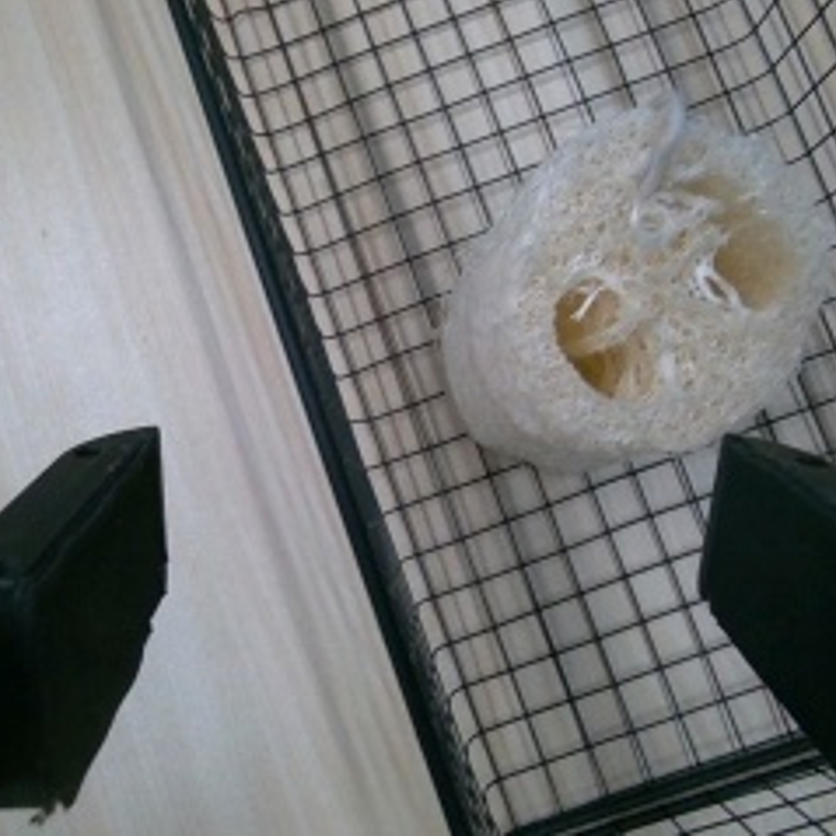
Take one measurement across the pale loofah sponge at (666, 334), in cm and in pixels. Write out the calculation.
True span ≈ 5.7 cm
Opposite edges: (523, 191), (746, 413)
Span in pixels = √((746 − 523)² + (413 − 191)²) = 315 px
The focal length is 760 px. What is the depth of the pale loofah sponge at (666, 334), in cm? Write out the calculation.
Depth = focal length × true span / span in pixels = 760 × 5.7 / 315 = 13.8 cm
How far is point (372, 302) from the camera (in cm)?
22.2
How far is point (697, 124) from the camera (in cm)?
13.0
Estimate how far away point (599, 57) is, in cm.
22.3
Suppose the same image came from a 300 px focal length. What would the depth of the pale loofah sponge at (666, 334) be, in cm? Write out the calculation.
Depth = focal length × true span / span in pixels = 300 × 5.7 / 315 = 5.4 cm
